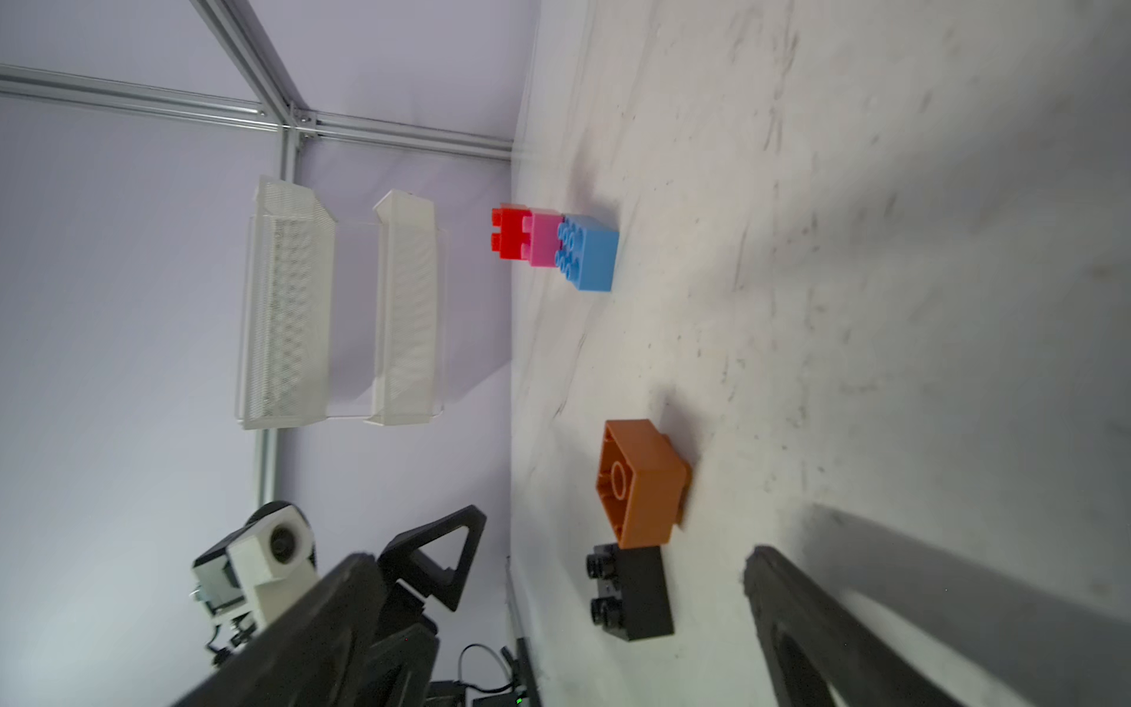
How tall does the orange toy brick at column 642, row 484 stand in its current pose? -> Its top is 2 cm up.
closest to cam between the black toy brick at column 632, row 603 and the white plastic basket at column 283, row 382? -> That's the black toy brick.
